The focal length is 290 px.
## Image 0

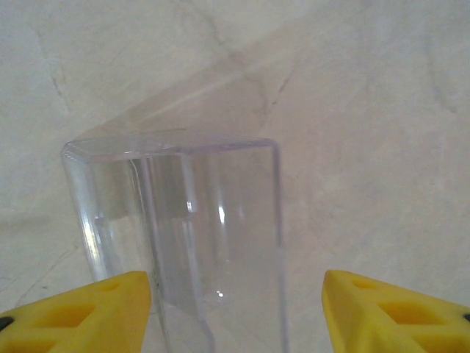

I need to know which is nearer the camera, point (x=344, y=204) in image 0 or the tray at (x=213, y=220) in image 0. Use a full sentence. Of the tray at (x=213, y=220) in image 0 and point (x=344, y=204) in image 0, the one nearer the lens is the tray at (x=213, y=220) in image 0.
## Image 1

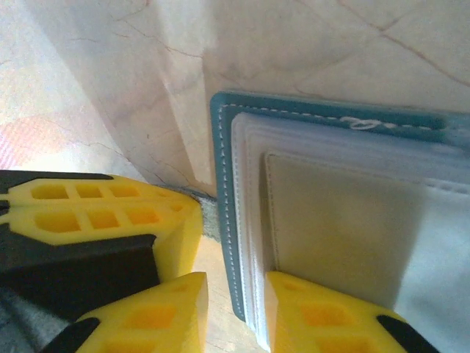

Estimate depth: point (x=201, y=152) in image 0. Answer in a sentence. The distance from the camera to point (x=201, y=152) in image 0 comes out to 158 mm.
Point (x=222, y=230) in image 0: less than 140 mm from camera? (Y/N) N
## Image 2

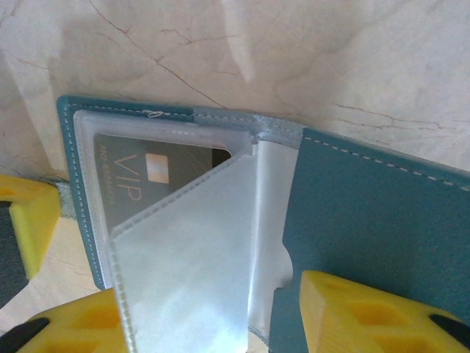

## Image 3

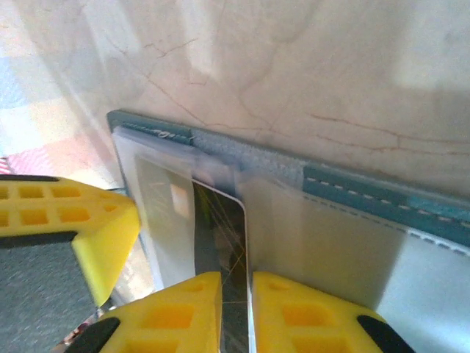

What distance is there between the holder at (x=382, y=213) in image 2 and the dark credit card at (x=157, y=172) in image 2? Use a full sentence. The distance separating the holder at (x=382, y=213) in image 2 and the dark credit card at (x=157, y=172) in image 2 is roughly 78 mm.
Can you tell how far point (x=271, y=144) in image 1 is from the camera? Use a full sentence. From where the picture was taken, point (x=271, y=144) in image 1 is about 72 mm away.
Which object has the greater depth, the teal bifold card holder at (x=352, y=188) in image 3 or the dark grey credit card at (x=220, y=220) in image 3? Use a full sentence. Checking the teal bifold card holder at (x=352, y=188) in image 3 against the dark grey credit card at (x=220, y=220) in image 3, the farther from the camera turns out to be the dark grey credit card.
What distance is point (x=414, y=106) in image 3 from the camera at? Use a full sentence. The range from the camera to point (x=414, y=106) in image 3 is 48 mm.
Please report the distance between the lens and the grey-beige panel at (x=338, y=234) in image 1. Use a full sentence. From the look of it, the grey-beige panel at (x=338, y=234) in image 1 is 70 mm from the camera.
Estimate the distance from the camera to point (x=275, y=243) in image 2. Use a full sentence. Point (x=275, y=243) in image 2 has a depth from the camera of 110 mm.
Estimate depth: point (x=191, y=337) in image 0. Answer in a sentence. The distance from the camera to point (x=191, y=337) in image 0 comes out to 185 mm.
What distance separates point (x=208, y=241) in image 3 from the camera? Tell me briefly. Point (x=208, y=241) in image 3 is at a depth of 97 mm.
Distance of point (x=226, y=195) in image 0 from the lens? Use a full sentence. Looking through the camera, point (x=226, y=195) in image 0 is about 169 mm away.
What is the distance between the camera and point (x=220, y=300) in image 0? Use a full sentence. Seen from the camera, point (x=220, y=300) in image 0 lies at a depth of 185 mm.
